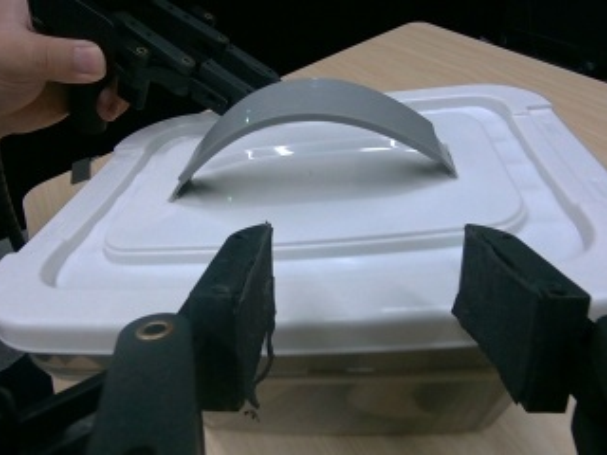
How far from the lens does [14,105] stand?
24.5 centimetres

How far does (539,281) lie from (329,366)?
0.08 m

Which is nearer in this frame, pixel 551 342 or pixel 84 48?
pixel 551 342

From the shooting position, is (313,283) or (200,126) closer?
(313,283)

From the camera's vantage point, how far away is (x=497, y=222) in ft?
0.54

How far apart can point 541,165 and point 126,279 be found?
19.4 cm

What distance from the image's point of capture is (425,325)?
0.12 meters

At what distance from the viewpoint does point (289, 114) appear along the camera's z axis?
0.19 metres

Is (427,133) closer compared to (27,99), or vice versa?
(427,133)

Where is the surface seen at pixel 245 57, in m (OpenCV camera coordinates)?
(-0.035, -0.103, 0.253)

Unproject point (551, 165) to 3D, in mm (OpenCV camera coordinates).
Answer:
(117, -29, 186)

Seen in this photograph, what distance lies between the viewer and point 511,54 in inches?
20.22

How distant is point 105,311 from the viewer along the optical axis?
5.39 inches

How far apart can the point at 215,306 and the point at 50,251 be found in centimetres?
14.5

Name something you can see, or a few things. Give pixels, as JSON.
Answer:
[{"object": "handle", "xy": [319, 101]}]

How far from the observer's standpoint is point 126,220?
0.676 ft

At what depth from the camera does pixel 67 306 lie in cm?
14.7
